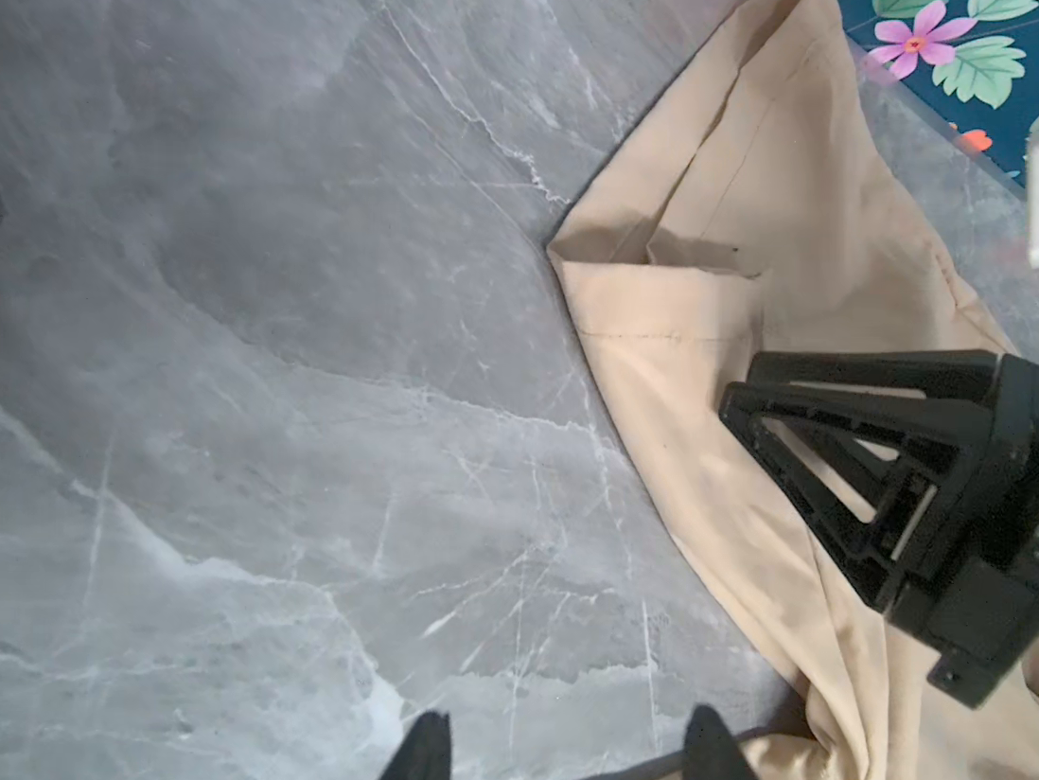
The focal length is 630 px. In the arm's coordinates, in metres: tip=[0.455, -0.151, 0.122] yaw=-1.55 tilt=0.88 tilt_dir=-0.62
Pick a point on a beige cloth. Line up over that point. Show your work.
Beige cloth: at (744, 236)
Where the gripper would land: (347, 644)
Error right in the image ≈ 0.168 m
Error up in the image ≈ 0.152 m
Image right, in the arm's axes = (cos(yaw), sin(yaw)) = (cos(-1.55), sin(-1.55)) = (0.021, -1.000)
Image up, in the arm's axes = (-sin(yaw), cos(yaw)) = (1.000, 0.021)
Move = error right · image right + error up · image up = 0.168 · (0.021, -1.000) + 0.152 · (1.000, 0.021) = (0.156, -0.165) m
Goal = tip + move = (0.455, -0.151) + (0.156, -0.165) = (0.611, -0.316) m
Distance to move = √(0.156² + (-0.165)²) = 0.227 m
Already lined up (within 0.02 m)? 0.227 ≥ 0.02, so no
